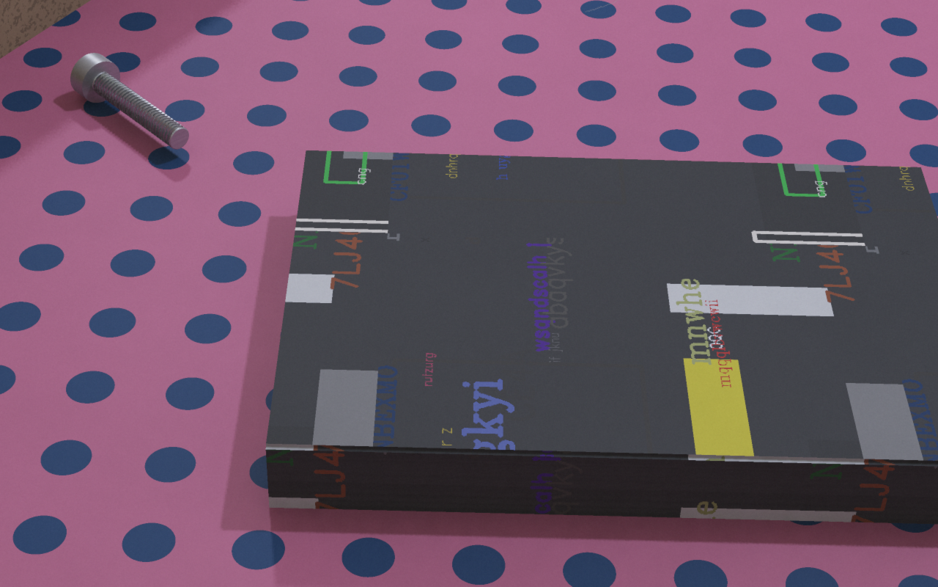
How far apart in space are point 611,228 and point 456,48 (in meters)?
0.143

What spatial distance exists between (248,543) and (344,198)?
0.398 feet

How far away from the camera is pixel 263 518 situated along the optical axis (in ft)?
1.490

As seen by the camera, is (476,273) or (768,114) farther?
(768,114)

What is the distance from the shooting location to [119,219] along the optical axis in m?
0.550

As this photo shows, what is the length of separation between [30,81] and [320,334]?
0.192 metres

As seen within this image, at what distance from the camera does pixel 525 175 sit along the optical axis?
53.7 cm

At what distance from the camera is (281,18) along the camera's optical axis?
646 millimetres

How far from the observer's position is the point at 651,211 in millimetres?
524

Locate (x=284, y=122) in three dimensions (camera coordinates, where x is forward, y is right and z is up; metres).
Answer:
(0.594, -0.062, 0.057)

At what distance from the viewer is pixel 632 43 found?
25.20 inches

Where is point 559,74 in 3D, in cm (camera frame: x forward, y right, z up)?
(62.2, 3.2, 7.7)

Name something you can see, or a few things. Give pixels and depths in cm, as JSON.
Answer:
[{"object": "book", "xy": [609, 339], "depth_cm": 47.9}]

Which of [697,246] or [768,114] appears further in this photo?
[768,114]

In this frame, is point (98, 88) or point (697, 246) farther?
point (98, 88)

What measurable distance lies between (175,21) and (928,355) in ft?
1.004

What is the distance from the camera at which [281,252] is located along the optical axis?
53.9 cm

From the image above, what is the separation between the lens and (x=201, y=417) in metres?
0.482
